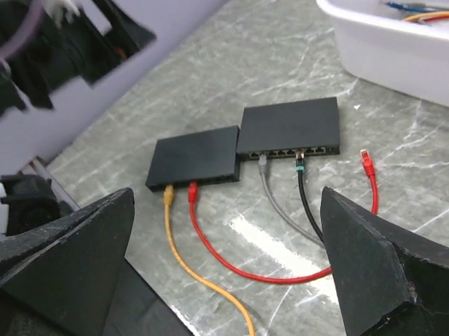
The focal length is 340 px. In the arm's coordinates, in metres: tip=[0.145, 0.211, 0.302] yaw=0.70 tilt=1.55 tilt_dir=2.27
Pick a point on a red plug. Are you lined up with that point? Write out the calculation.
Red plug: pixel (193, 188)
Spot straight below the gripper: (324, 331)
Gap right in the image: about -0.170 m
Gap up in the image: about 0.215 m
Image right, in the arm's axes = (cos(yaw), sin(yaw)) = (cos(0.70), sin(0.70)) = (0.765, 0.644)
Image up, in the arm's axes = (-sin(yaw), cos(yaw)) = (-0.644, 0.765)
Move = gap right * image right + gap up * image up = -0.170 * (0.765, 0.644) + 0.215 * (-0.644, 0.765) = (-0.269, 0.055) m
Target = tip + move = (0.145, 0.211) + (-0.269, 0.055) = (-0.124, 0.266) m
Length of the move = sqrt((-0.269)^2 + 0.055^2) = 0.275 m
Lined up (within 0.02 m)? 0.275 >= 0.02, so no
